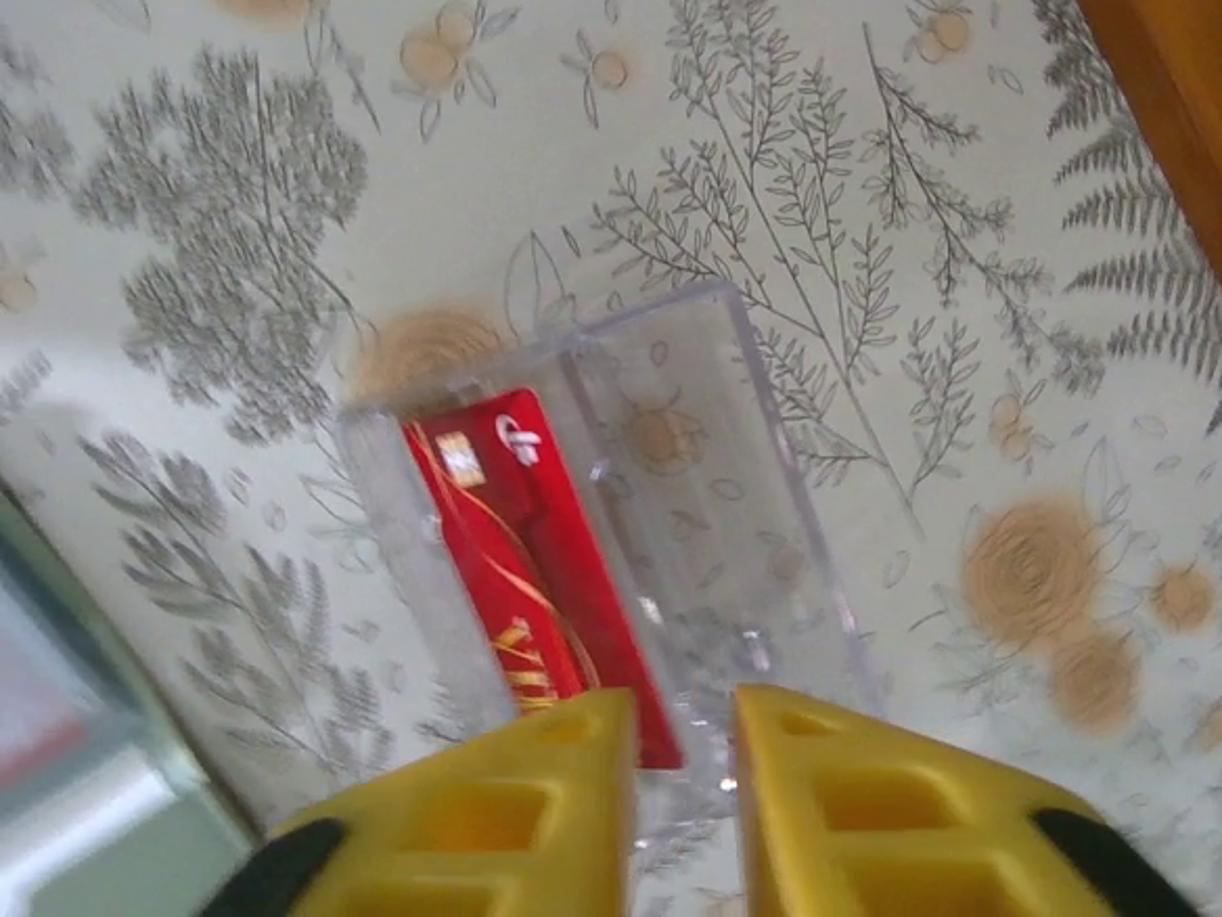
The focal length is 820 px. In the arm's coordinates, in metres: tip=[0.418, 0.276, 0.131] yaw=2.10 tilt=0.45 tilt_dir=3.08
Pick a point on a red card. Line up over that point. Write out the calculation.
Red card: at (517, 534)
Spot straight below the gripper: (587, 573)
Error right in the picture ≈ -0.013 m
Error up in the picture ≈ 0.006 m
Picture right, in the arm's axes = (cos(yaw), sin(yaw)) = (cos(2.10), sin(2.10)) = (-0.505, 0.863)
Picture up, in the arm's axes = (-sin(yaw), cos(yaw)) = (-0.863, -0.505)
Move = error right × picture right + error up × picture up = -0.013 × (-0.505, 0.863) + 0.006 × (-0.863, -0.505) = (0.001, -0.014) m
Target = tip + move = (0.418, 0.276) + (0.001, -0.014) = (0.419, 0.262) m
Distance to move = √(0.001² + (-0.014)²) = 0.014 m
Already lined up (within 0.02 m)? 0.014 < 0.02, so yes
